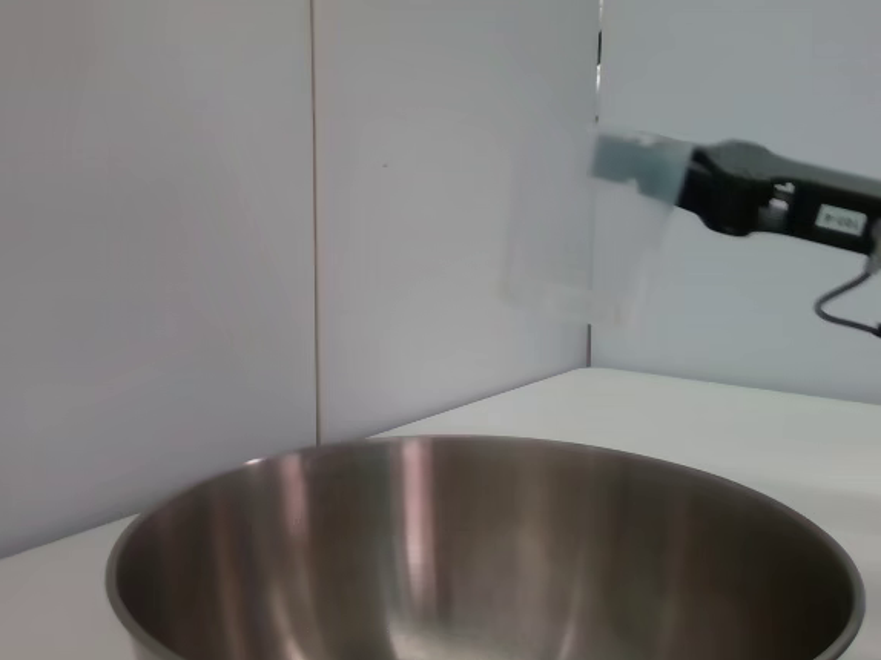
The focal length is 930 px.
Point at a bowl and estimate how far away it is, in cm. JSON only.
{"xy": [513, 547], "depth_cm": 36.7}
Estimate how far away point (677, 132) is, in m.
0.871
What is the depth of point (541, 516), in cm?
36.5
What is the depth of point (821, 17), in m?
0.779
